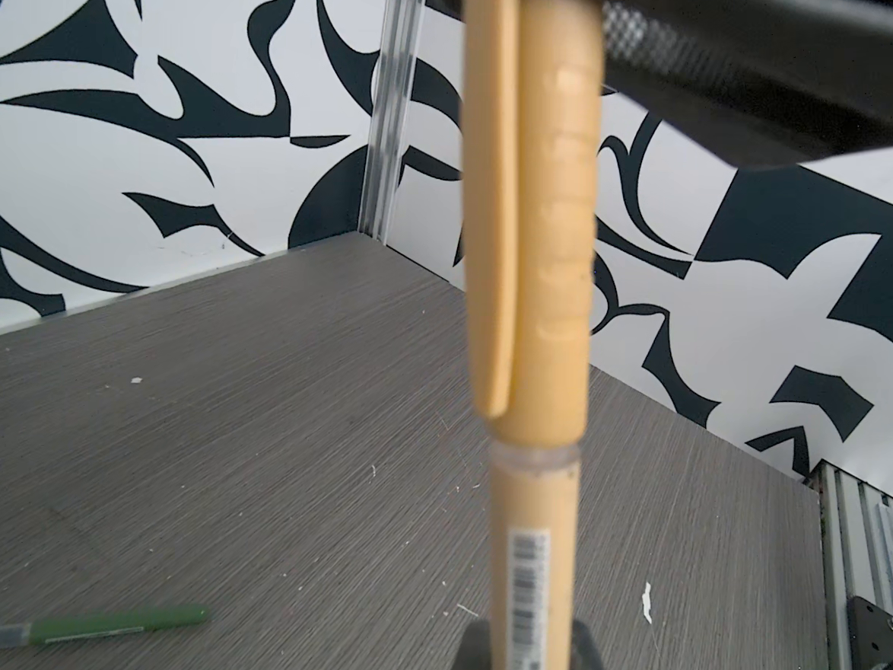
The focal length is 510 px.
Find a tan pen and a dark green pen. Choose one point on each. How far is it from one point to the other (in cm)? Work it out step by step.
Tan pen: at (531, 29), depth ≈ 4.8 cm
Dark green pen: at (44, 632), depth ≈ 27.0 cm
Offset in the image plane ≈ 30.2 cm
Depth offset = 27.0 − 4.8 = 22.2 cm
Distance = √(offset in the image plane² + depth offset²) = √(30.2² + 22.2²) = 37.5 cm
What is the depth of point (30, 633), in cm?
26.7
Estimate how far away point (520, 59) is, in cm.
4.9
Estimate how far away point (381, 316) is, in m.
0.621
